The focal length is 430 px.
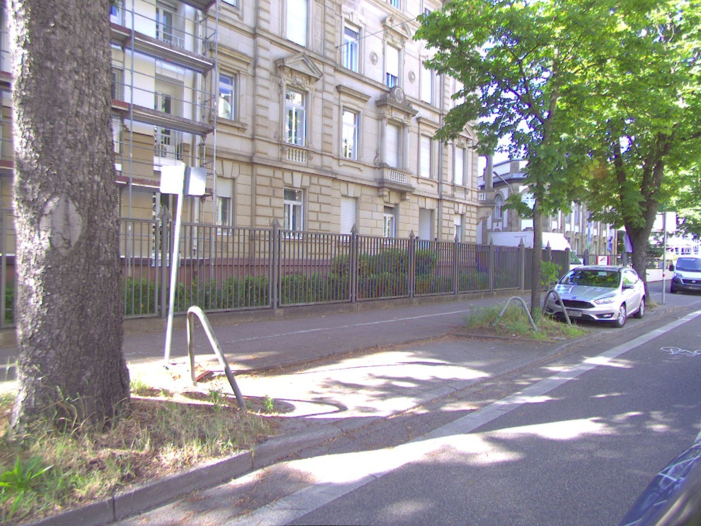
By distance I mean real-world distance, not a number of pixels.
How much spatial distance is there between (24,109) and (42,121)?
131mm

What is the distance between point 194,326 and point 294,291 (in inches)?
119

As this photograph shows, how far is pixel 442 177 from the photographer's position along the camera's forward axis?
24812 millimetres

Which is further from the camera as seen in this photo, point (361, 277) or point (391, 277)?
point (391, 277)

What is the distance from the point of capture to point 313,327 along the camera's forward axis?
8.51 meters

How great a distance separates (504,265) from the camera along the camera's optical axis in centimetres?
1764

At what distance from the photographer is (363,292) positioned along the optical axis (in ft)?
39.6

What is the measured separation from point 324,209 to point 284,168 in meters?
2.52

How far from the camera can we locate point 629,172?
1677cm

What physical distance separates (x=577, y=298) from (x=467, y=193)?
52.7 feet

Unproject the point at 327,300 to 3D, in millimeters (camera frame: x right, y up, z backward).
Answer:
(-570, -885, -10861)

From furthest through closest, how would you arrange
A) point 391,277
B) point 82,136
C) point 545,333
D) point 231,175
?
point 231,175 → point 391,277 → point 545,333 → point 82,136

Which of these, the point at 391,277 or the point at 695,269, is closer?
the point at 391,277

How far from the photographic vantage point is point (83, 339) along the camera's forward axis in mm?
6614

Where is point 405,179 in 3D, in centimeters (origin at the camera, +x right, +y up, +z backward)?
(274, 404, -2203)

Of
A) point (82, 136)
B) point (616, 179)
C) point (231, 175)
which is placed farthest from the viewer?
point (616, 179)

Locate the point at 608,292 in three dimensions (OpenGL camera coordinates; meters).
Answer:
(6.38, -0.69, -11.22)

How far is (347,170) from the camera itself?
64.0 ft

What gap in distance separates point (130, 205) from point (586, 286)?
13042mm

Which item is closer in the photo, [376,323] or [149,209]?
[376,323]

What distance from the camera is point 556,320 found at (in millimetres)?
10603

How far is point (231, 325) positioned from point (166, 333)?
51.8 inches

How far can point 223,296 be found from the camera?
882 cm
